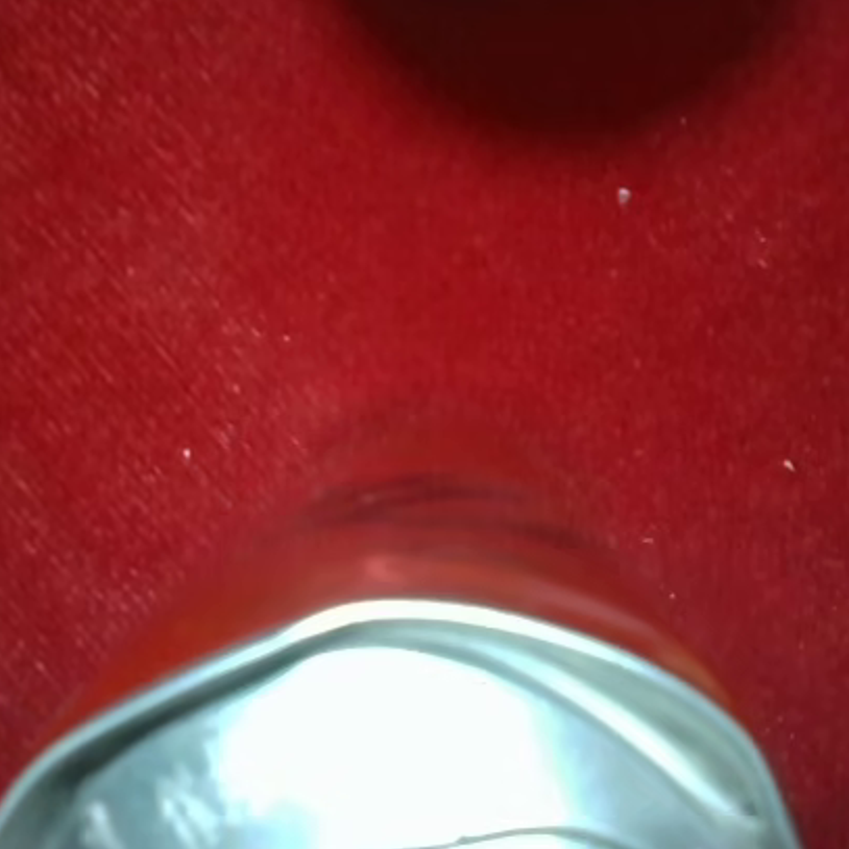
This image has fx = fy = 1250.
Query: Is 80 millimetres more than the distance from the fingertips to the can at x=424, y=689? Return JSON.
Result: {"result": true}
